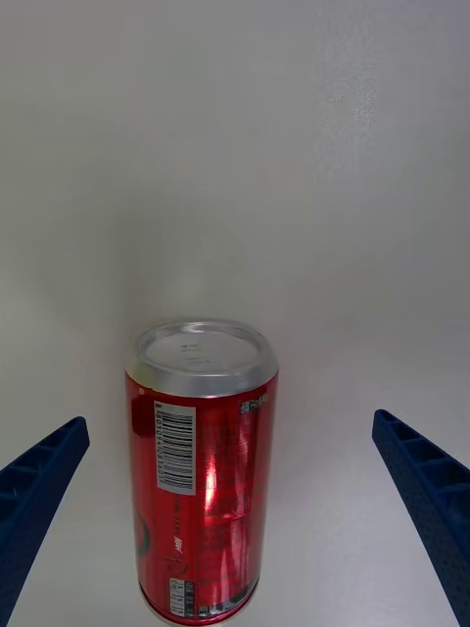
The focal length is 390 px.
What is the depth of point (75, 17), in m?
0.127
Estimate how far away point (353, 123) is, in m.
0.130
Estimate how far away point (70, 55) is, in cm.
13.0
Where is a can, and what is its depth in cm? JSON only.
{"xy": [201, 416], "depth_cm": 11.3}
